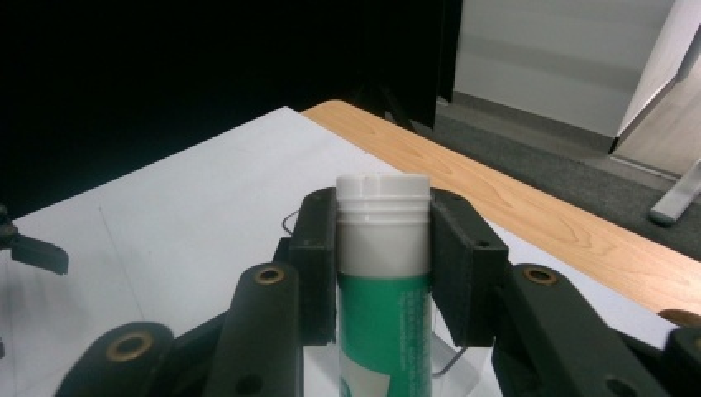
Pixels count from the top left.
depth at pixel (x=86, y=141) (cm):
76.7
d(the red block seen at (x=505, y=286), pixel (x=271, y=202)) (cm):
Not found.
d(pixel (x=498, y=105), pixel (x=640, y=40)) (cm):
58.0
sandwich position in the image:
Not in frame.
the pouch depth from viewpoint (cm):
No pouch in view.
estimated 3D distance, the white ribbed cap seen at (x=382, y=273) to pixel (x=693, y=171) (cm):
166.3
